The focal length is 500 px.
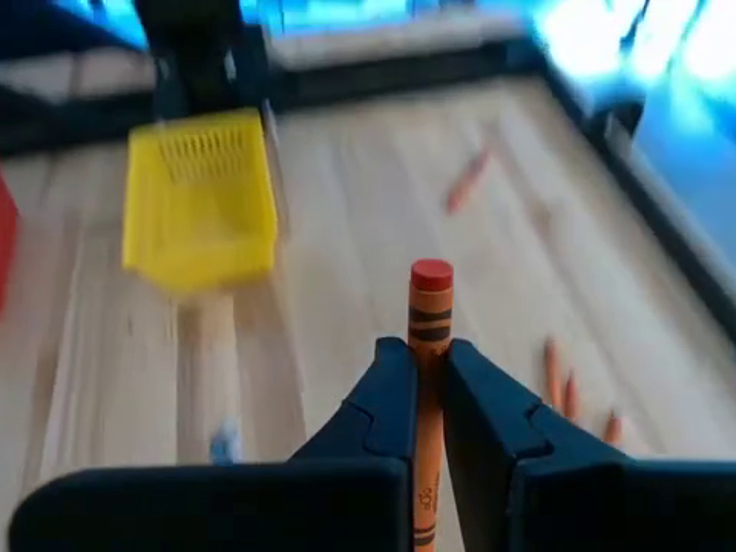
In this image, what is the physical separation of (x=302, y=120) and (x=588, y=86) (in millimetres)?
312

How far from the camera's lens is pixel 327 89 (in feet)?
1.818

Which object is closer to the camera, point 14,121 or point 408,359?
point 408,359

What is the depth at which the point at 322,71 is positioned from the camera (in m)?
0.574

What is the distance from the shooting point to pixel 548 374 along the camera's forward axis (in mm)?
354

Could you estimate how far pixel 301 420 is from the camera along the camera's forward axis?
0.347 m

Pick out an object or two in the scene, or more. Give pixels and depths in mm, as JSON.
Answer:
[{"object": "orange-red crayon", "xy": [425, 331], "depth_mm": 96}]

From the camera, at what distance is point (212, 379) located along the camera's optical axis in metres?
0.369

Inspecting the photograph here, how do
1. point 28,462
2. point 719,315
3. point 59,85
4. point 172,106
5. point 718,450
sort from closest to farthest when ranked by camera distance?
point 718,450 → point 28,462 → point 719,315 → point 172,106 → point 59,85

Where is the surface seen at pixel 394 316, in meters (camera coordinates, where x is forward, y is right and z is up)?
(0.392, 0.022, -0.032)

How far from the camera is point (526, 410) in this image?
7.1 cm

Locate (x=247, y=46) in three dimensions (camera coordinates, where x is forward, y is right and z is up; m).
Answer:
(0.548, -0.131, 0.251)

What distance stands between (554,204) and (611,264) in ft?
0.258

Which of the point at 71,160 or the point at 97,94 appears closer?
the point at 71,160

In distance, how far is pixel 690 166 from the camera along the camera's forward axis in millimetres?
1734

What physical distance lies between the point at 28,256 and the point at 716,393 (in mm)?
566

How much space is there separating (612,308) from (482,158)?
19.9 centimetres

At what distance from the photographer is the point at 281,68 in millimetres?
578
